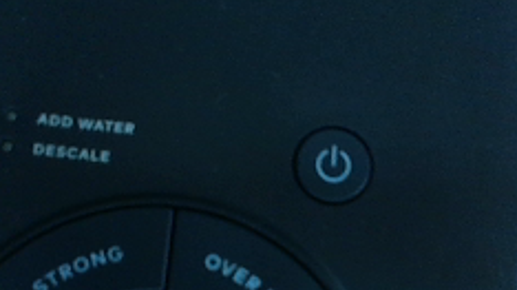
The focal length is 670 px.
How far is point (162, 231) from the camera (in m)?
0.101
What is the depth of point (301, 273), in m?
0.102
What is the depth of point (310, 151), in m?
0.105
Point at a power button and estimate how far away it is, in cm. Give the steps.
Location: (332, 160)
Endpoints: (297, 166), (370, 166)
Apparent span = 370 − 297 = 73 px
Physical span ≈ 1.1 cm
Depth = focal length × physical span ÷ apparent span = 670 × 1.1 ÷ 73 = 10.1 cm
